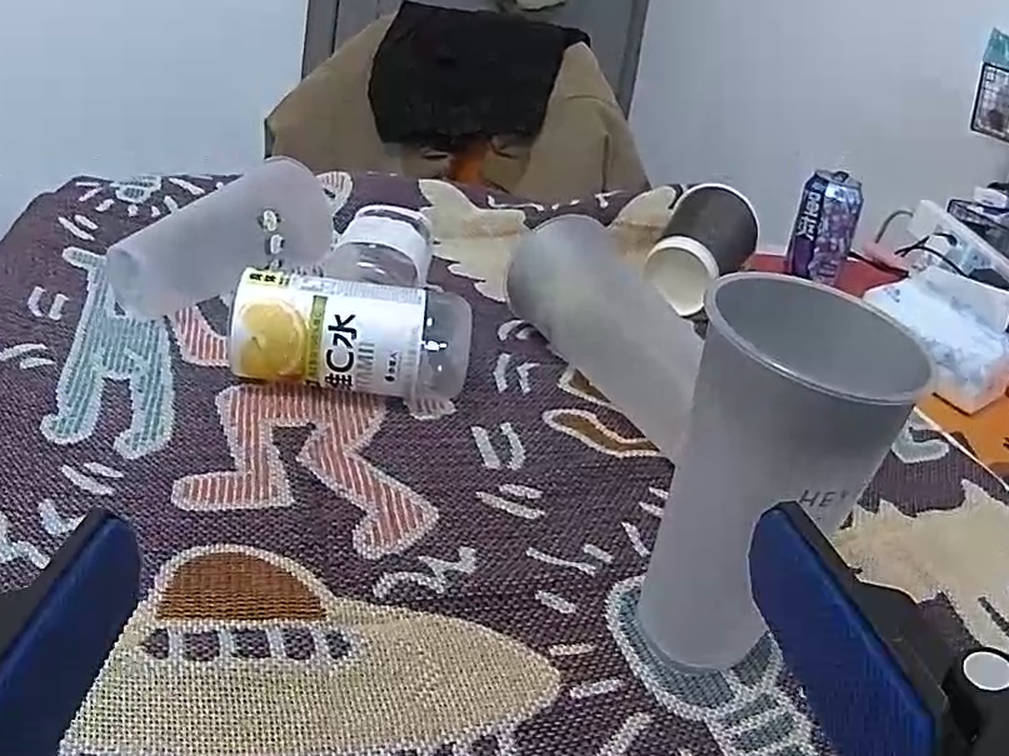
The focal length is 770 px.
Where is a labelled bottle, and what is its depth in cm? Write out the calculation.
Location: (299, 329)
Edges: (232, 320), (468, 351)
Apparent size = sqrt((468 - 232)^2 + (351 - 320)^2) = 238 px
True size: about 13.1 cm
Distance from the camera = focal length * true size / apparent size = 770 * 13.1 / 238 = 42.4 cm
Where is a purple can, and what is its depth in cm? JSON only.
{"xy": [827, 216], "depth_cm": 69.6}
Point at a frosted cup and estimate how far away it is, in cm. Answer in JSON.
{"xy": [805, 396], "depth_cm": 20.6}
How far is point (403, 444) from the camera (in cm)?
40.8
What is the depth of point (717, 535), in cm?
24.6
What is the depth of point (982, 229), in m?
0.812
